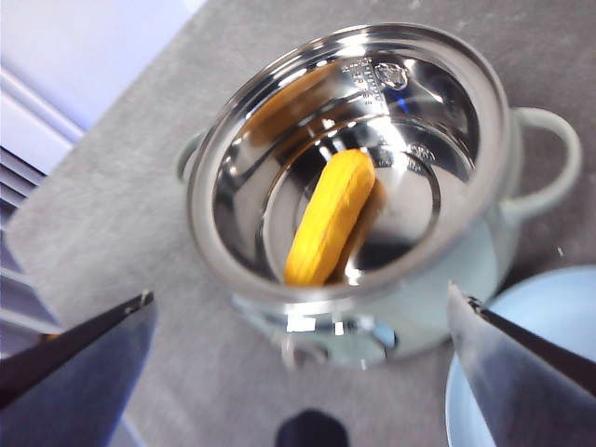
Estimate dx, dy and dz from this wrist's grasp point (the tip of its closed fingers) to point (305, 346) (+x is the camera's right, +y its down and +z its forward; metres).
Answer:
(0.000, 0.057, 0.144)

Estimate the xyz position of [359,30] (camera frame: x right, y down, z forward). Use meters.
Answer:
(0.042, -0.150, 0.329)

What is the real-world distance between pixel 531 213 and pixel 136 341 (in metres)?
0.220

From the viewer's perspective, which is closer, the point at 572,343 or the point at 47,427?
the point at 47,427

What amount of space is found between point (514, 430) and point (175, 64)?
74.6cm

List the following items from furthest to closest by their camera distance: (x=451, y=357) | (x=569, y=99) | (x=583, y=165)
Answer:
(x=569, y=99), (x=583, y=165), (x=451, y=357)

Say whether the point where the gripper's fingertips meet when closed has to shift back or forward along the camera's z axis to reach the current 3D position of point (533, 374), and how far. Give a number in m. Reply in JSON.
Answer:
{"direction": "back", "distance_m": 0.045}

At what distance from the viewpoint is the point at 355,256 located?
0.359 m

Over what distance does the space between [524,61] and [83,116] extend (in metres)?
1.254

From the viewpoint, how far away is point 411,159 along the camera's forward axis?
0.373 metres

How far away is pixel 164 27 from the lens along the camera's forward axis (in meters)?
1.227

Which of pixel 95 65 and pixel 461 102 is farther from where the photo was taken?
pixel 95 65

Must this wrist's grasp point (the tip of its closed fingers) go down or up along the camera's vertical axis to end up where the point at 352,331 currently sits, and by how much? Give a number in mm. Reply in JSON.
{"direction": "down", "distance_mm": 40}

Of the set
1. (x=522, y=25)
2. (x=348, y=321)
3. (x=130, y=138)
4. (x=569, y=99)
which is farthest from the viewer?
(x=130, y=138)

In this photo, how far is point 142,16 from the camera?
118.2 cm

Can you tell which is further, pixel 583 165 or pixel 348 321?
pixel 583 165

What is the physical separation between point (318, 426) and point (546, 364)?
11.34 inches

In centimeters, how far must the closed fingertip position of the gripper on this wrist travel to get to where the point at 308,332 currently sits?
13.6

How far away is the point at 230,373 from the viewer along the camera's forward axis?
39.4 centimetres

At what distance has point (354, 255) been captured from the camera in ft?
1.177

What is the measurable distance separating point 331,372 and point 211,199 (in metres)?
0.177

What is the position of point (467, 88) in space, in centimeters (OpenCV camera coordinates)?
(10.7, -8.9, 27.9)

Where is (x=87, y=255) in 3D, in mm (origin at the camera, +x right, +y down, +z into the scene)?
(-290, 45, 561)

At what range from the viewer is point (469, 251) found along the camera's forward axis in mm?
245

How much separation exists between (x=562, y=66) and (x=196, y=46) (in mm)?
553

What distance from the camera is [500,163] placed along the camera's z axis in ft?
0.770

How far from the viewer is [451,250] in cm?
23.2
